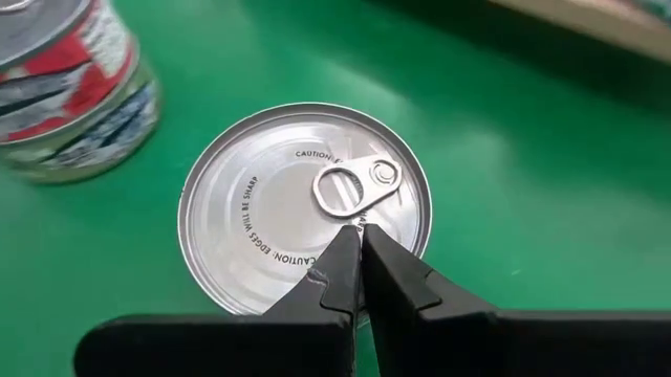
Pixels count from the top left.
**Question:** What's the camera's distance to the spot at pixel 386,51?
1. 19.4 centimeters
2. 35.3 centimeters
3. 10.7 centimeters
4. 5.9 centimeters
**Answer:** 1. 19.4 centimeters

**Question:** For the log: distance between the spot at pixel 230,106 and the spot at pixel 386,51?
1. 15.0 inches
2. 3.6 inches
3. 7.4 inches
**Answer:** 2. 3.6 inches

